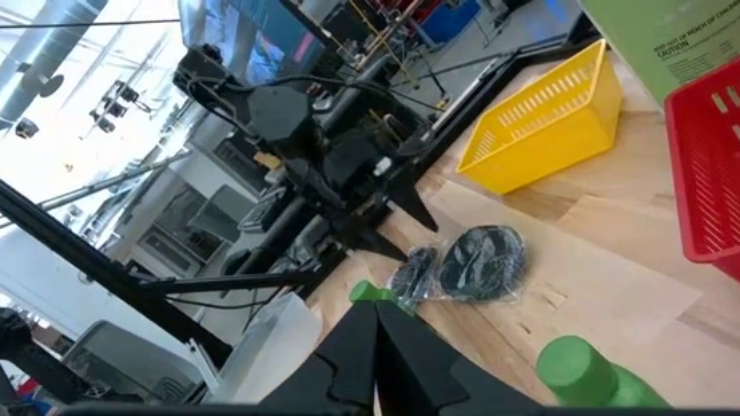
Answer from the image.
In image coordinates, must the red basket seen at (x=713, y=107) move up or down to reach the green bottle seen at (x=592, y=383)? Answer: down
To reach the green bottle seen at (x=592, y=383), which way would the red basket seen at (x=713, y=107) need to slide across the image, right or left? Answer: left
Relative to where the green bottle seen at (x=592, y=383) is, is the red basket seen at (x=713, y=107) farther from the lens or closer to it? Answer: farther
